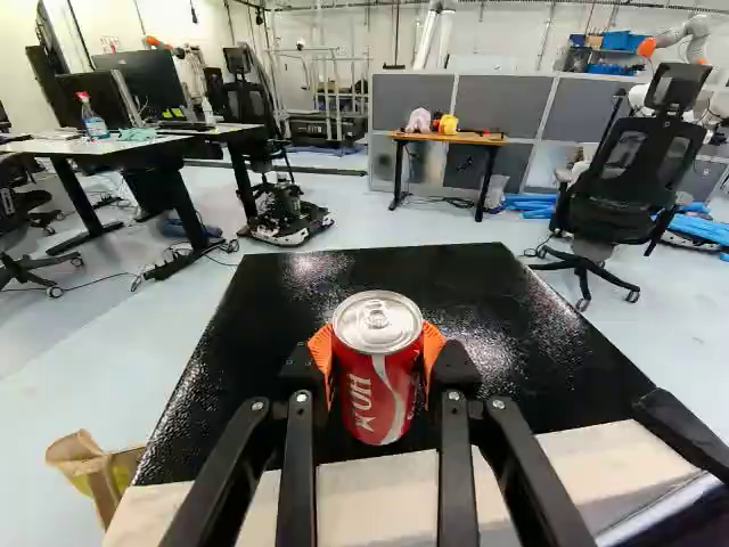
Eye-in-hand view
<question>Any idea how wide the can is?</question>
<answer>0.046 m</answer>
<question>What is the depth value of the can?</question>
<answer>0.160 m</answer>
